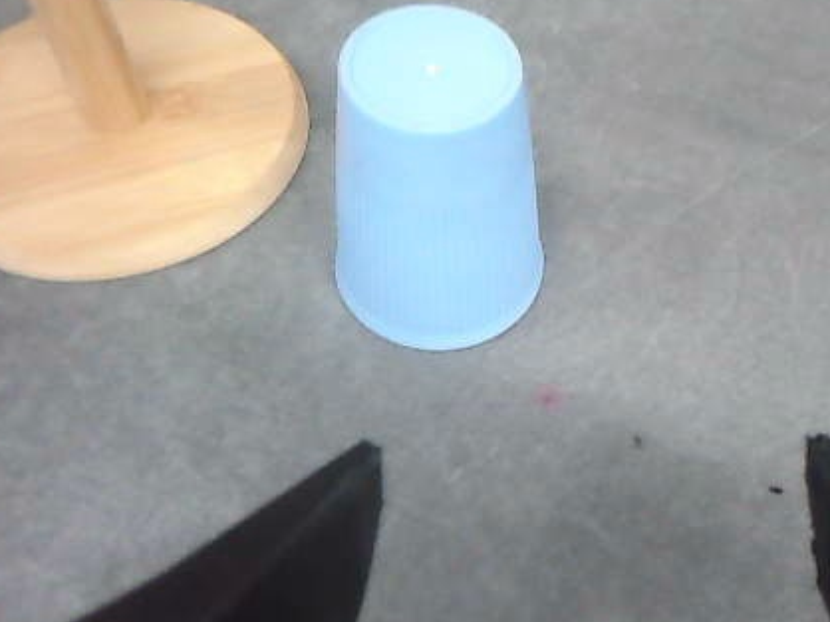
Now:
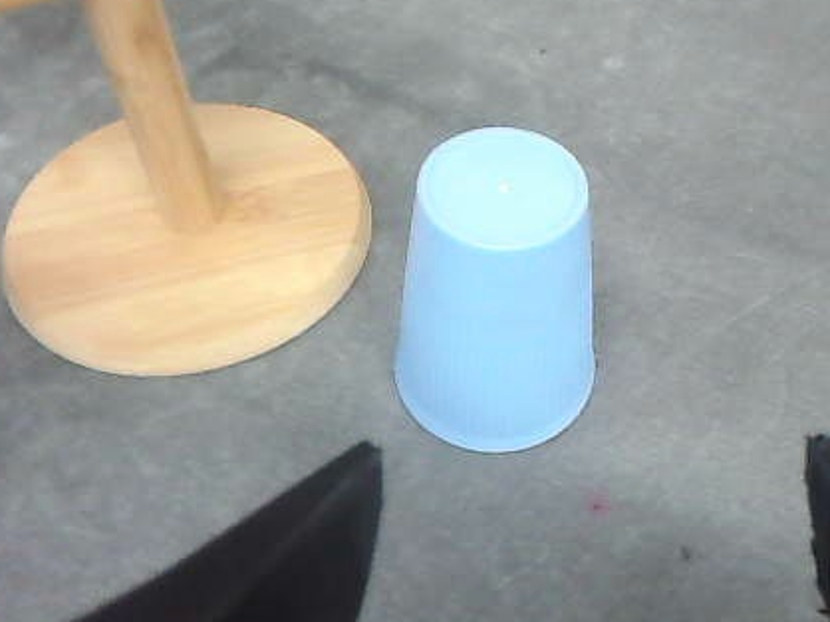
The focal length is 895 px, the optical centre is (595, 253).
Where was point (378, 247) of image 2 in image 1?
[314, 145]
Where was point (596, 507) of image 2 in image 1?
[547, 399]
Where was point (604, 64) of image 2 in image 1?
out of view
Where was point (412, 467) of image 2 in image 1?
[357, 369]
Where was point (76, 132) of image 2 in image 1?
out of view
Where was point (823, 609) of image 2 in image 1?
[774, 486]
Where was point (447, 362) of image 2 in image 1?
[385, 258]
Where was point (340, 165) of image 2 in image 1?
[271, 59]
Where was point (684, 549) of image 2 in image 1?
[635, 436]
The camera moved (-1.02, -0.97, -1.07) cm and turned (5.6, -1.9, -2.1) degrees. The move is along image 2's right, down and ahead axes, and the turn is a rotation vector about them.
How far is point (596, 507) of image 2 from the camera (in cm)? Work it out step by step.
Match in image 1: (547, 399)
Lens distortion: small
With the camera's turn undone = (547, 399) rotated by (-5.6, 1.9, 2.1) degrees = (569, 489)
Shift in x = 569 − 596 = -27 px
Pixels from centre = 569 − 595 = -26 px
Depth = (focal length × move right − pixels from centre × move ahead) / shift = (895 × (-1.02) − (-26) × (-1.07)) / (-27) = (-912.9 − 27.82) / (-27) = -940.72 / (-27) = 34.8 cm
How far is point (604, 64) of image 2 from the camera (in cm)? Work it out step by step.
Match in image 1: out of view, so can't triangulate
Depth ≈ 51.5 cm
